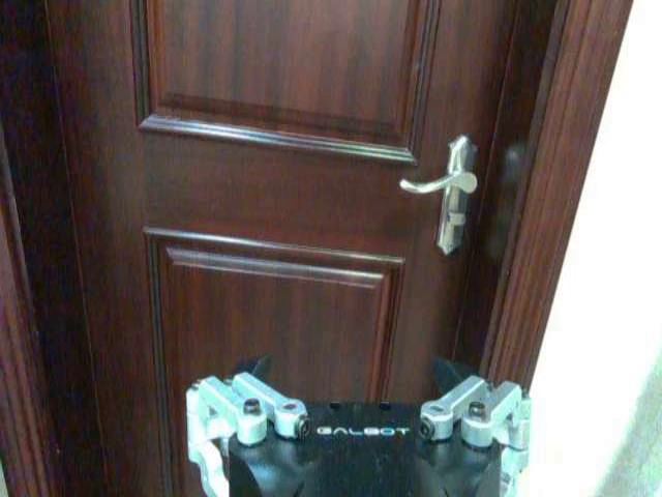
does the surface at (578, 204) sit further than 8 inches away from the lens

yes

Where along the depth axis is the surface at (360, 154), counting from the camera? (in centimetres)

About 51.2 centimetres from the camera.

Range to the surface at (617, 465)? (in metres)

Roughly 0.537 metres from the viewpoint.

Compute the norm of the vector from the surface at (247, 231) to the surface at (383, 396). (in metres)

Estimated: 0.330 metres.

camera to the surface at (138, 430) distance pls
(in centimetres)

Around 64.8 centimetres.

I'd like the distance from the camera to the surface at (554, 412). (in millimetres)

516 millimetres, roughly.

